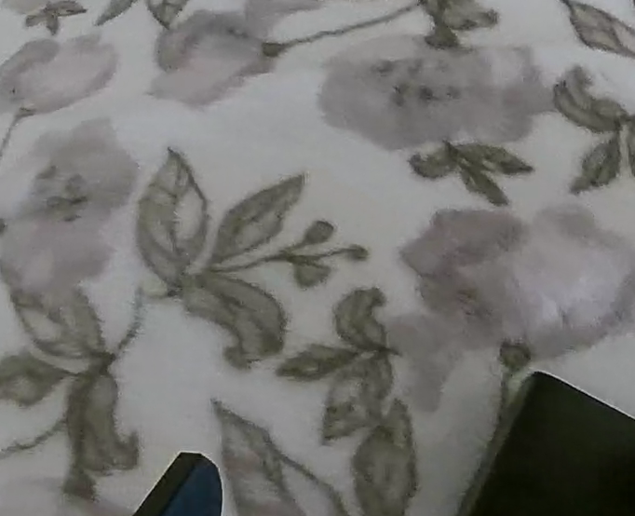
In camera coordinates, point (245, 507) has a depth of 14.8 cm.
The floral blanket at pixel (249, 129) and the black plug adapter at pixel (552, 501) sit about 14.6 cm from each other.
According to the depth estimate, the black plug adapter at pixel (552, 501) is 11.1 cm from the camera.
